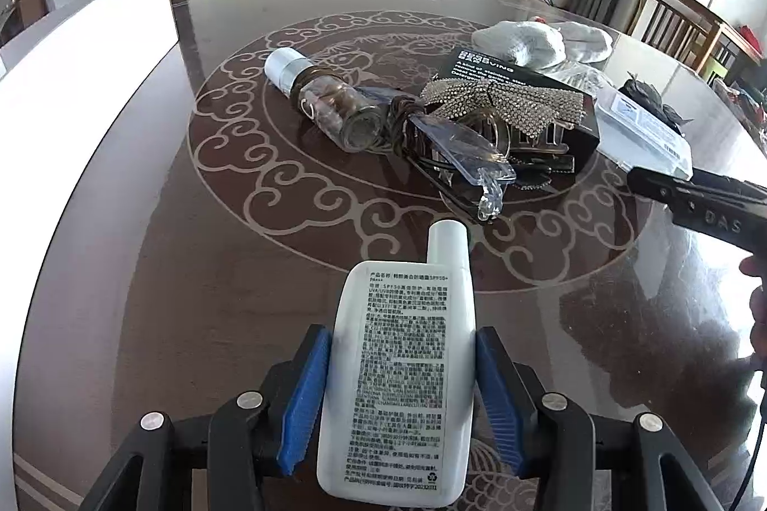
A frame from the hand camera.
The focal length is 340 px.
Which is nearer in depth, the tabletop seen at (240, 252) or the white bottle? the white bottle
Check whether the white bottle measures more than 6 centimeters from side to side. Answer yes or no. no
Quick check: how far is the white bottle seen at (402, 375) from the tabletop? 9.8 centimeters
